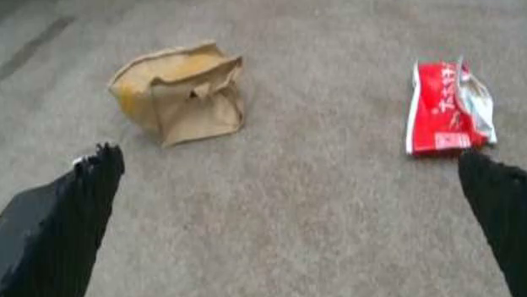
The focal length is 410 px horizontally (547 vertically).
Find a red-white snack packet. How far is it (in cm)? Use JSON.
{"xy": [447, 107], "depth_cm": 54.1}
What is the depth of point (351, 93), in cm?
61.4
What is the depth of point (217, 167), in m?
0.54
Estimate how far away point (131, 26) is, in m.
0.86
